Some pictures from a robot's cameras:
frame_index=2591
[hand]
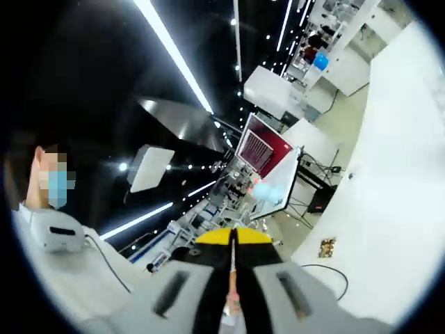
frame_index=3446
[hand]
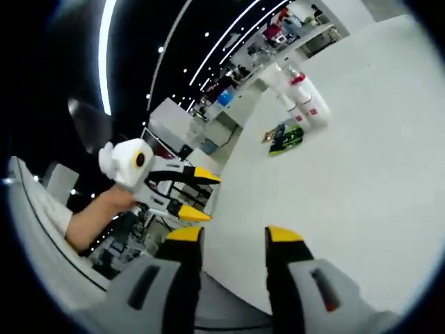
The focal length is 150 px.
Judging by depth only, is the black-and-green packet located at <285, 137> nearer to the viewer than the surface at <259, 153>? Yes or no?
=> yes
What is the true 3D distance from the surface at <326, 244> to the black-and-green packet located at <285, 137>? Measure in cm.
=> 32
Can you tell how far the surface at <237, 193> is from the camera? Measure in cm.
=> 44
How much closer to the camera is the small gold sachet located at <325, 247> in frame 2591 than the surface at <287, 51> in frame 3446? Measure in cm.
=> 138
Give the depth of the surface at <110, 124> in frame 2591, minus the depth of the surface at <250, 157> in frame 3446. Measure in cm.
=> 99
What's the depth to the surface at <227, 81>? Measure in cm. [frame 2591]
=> 369
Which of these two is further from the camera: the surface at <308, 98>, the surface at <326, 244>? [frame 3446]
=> surface at <308, 98>
